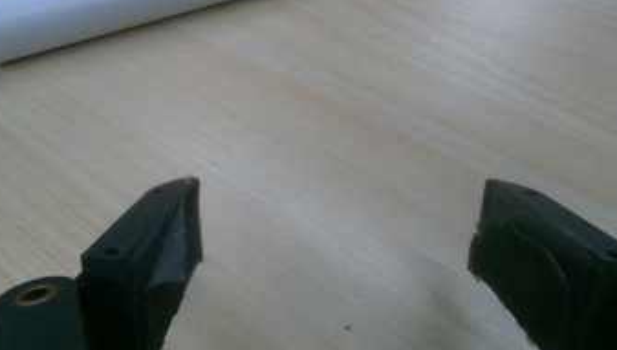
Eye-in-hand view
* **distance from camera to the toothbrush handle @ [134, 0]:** 17.1 centimeters
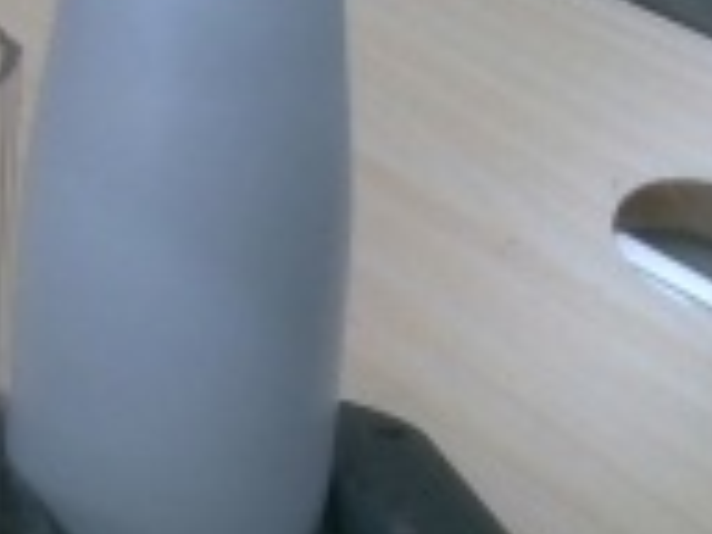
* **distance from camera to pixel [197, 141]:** 7.8 centimeters
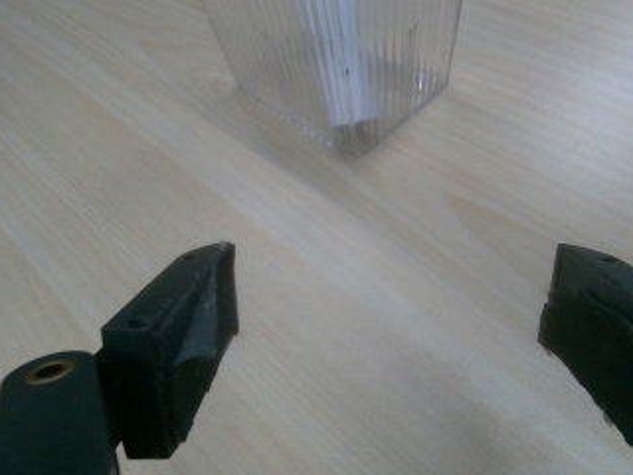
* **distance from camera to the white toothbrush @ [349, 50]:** 16.3 centimeters
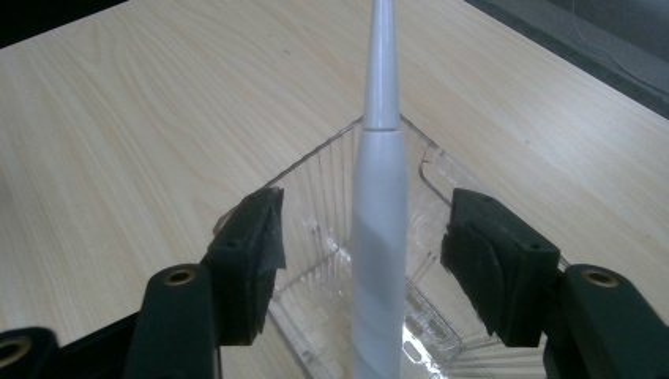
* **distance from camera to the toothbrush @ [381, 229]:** 13.4 centimeters
